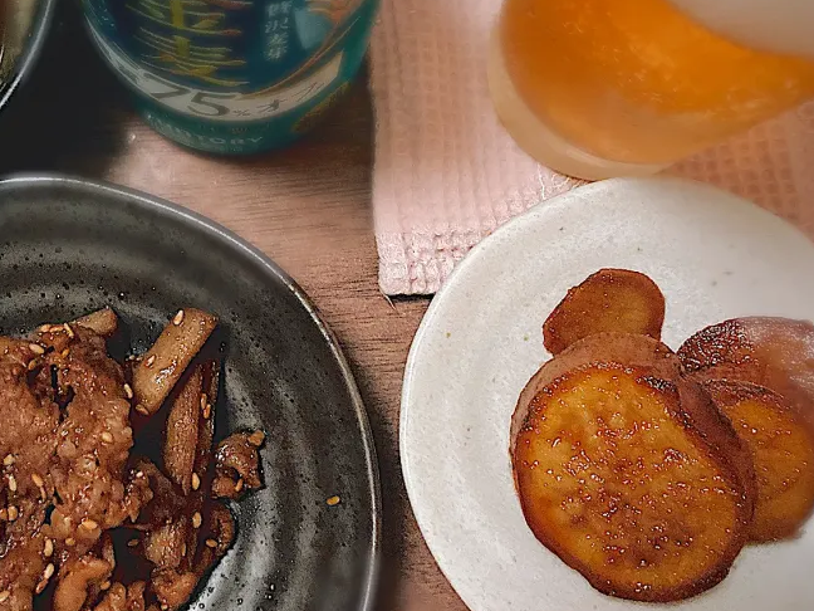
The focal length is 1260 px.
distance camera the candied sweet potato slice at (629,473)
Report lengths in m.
0.266 m, roughly.
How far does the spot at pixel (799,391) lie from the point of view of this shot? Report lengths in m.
It's 0.280 m away.
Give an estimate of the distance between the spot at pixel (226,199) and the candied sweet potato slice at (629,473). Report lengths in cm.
11.6 cm or so.
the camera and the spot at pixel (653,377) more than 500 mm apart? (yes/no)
No.
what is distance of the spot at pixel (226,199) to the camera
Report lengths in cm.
Around 31.3 cm.
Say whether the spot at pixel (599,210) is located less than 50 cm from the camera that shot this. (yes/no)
Yes.
